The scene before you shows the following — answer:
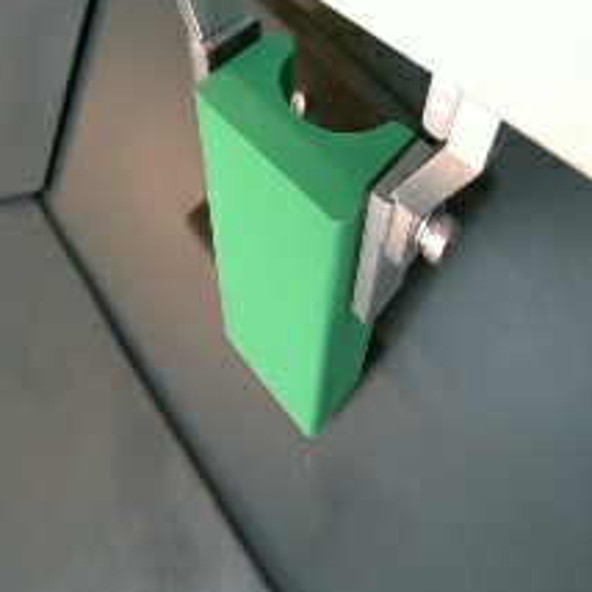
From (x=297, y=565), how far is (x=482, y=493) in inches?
4.93

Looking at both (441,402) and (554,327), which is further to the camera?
(441,402)

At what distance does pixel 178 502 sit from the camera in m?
0.295

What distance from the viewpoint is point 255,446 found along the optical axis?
28.5 cm

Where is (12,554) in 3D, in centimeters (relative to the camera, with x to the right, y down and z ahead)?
(-19.3, 13.2, 28.2)

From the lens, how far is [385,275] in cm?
12.3

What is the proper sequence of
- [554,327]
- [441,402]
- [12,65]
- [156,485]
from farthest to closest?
[12,65]
[156,485]
[441,402]
[554,327]

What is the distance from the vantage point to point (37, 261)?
36.0 centimetres

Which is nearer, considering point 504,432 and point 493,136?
point 493,136

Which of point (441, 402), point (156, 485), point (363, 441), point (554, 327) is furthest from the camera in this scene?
point (156, 485)

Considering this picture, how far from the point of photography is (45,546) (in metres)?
0.284

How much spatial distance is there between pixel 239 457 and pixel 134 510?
79 millimetres

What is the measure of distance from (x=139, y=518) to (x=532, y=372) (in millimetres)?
251

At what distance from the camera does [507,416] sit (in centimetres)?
20.5

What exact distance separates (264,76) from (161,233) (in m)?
0.199

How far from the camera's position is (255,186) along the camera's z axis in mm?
126

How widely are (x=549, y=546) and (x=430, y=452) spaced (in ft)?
0.195

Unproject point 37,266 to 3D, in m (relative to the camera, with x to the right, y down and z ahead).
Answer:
(-0.221, -0.019, 0.358)

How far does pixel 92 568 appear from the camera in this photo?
11.03 inches

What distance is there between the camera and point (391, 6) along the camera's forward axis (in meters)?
0.079

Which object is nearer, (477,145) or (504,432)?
(477,145)

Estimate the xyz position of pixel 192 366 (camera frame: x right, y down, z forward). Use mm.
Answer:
(-75, 38, 308)

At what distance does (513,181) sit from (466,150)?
11.8 centimetres
